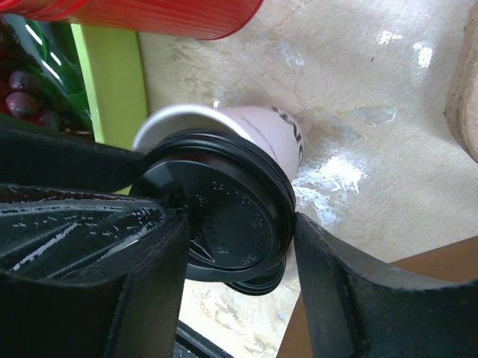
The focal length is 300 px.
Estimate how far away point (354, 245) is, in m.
0.24
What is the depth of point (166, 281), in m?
0.10
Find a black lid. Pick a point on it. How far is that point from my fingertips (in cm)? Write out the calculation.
Where the fingertips would meet: at (242, 219), depth ~ 14.9 cm
Black lid: at (208, 174), depth ~ 12.4 cm
Ahead = object depth - fingertip depth = 12.4 - 14.9 = -2.5 cm
Right of the fingertips ~ -1.4 cm
Down from the fingertips ~ -2.2 cm
Distance = sqrt(ahead**2 + right**2 + down**2) = sqrt((-2.5)**2 + (-1.4)**2 + (-2.2)**2) = 3.6 cm
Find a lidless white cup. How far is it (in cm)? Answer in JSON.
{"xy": [267, 127], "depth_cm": 16.4}
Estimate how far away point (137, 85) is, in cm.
25.2
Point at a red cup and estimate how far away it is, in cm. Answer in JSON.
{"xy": [196, 19], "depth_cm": 17.0}
